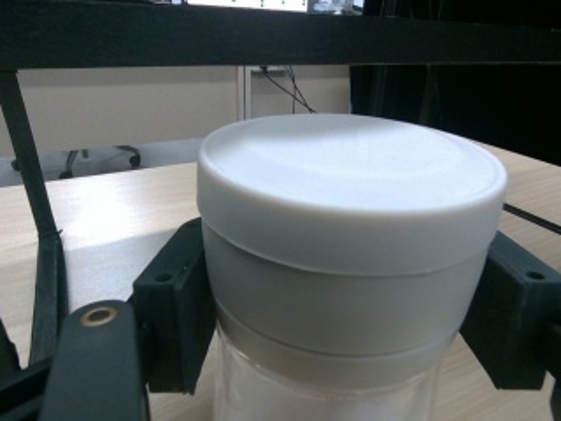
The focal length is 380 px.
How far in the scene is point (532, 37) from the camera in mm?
195

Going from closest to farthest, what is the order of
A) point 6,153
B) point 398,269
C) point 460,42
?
point 398,269 → point 460,42 → point 6,153

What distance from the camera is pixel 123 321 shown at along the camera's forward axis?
65 mm

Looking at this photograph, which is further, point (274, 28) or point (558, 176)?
point (558, 176)

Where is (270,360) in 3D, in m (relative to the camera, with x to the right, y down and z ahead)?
(-0.002, 0.026, 0.067)

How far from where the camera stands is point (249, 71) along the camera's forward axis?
5.184 feet

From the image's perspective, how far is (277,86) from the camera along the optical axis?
1698 mm

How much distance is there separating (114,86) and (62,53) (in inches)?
53.79

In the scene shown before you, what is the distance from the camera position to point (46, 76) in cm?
122.6

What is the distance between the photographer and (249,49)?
13.0 centimetres

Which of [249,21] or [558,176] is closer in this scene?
[249,21]

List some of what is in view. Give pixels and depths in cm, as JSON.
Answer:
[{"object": "white-lidded jar", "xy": [342, 255], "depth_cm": 5.4}]

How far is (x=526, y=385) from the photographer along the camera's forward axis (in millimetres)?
72

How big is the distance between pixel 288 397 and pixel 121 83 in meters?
1.451

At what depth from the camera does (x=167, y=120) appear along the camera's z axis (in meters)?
1.477

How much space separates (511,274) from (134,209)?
36.5 cm

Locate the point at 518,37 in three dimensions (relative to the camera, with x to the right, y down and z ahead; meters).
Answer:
(0.124, -0.090, 0.191)
